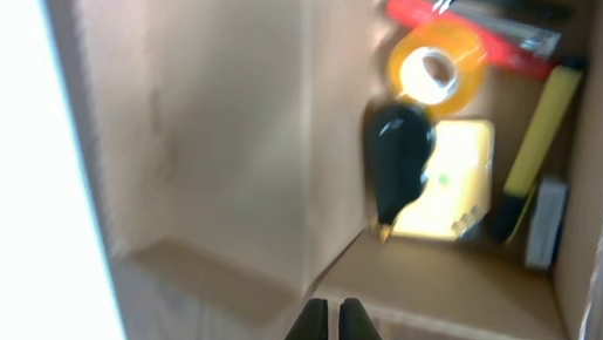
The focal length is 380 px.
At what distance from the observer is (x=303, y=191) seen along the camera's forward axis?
8.10 inches

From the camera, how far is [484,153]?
0.234 meters

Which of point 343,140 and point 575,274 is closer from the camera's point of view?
point 575,274

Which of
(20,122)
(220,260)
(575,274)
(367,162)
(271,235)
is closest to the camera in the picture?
(575,274)

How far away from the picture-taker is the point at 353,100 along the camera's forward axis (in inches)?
9.66

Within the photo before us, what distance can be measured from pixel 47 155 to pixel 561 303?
0.470m

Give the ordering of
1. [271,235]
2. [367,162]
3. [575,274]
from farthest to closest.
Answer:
[367,162]
[271,235]
[575,274]

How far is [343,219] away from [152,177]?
0.136 m

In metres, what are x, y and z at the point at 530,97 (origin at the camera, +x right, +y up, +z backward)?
(0.142, 0.045, -0.225)

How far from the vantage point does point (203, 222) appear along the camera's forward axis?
0.263 meters

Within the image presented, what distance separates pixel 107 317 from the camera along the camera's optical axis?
1.539 feet

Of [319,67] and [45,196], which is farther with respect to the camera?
[45,196]

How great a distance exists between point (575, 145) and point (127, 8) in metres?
0.280

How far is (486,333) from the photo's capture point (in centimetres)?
16.9

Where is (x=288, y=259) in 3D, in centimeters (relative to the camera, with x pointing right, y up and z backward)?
(-0.7, -5.2, -21.9)

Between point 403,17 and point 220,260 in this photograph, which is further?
point 220,260

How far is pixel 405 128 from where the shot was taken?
0.234m

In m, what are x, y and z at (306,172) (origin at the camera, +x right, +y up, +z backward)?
(0.003, -0.002, -0.203)

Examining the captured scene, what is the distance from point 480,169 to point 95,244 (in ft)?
1.406

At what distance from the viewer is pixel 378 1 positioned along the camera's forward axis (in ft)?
0.842

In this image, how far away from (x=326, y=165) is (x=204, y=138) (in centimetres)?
8.2

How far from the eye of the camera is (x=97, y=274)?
461mm

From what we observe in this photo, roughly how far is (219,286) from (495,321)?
15.6 cm
